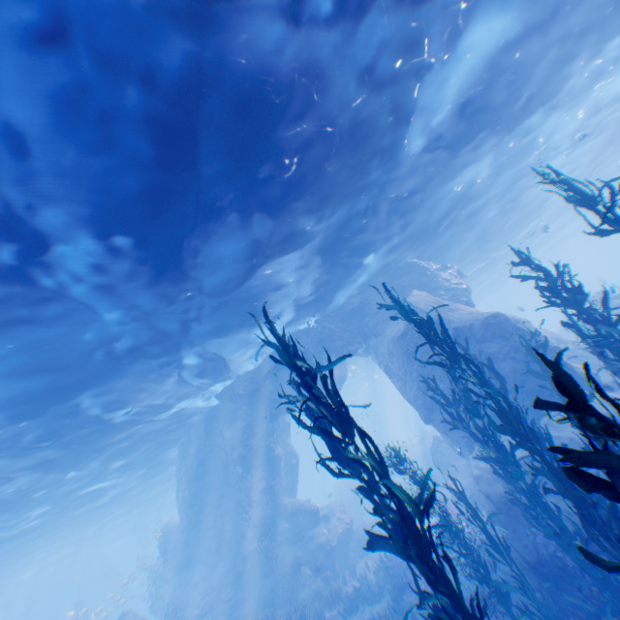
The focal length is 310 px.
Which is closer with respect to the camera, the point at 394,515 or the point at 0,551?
the point at 394,515

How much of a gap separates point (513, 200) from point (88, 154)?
22.7m

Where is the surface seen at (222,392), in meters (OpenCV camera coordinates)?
(-5.47, 5.17, 19.34)

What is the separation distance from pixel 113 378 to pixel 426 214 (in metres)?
15.4

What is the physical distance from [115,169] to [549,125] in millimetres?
17879

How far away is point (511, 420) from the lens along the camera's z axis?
586 cm

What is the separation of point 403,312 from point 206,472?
2106 centimetres

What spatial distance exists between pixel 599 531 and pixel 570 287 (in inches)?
185

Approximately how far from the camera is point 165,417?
1830 cm

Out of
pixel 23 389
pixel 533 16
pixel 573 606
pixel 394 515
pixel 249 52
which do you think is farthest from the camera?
pixel 23 389

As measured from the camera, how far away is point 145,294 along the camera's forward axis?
9312 millimetres

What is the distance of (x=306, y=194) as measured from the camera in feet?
31.2

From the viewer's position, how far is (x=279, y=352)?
484 centimetres

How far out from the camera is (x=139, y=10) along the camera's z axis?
457 centimetres

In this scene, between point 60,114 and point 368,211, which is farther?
point 368,211

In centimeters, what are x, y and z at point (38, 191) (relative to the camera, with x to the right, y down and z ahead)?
(-502, -219, 573)

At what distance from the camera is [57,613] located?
122 ft

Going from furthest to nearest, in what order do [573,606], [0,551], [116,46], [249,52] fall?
[0,551], [573,606], [249,52], [116,46]

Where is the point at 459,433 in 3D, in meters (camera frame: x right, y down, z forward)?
(7.00, 5.78, 14.50)

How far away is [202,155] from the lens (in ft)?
22.4

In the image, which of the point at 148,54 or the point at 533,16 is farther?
the point at 533,16

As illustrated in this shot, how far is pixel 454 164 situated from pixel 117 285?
13.0 metres

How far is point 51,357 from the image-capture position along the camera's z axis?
9398mm
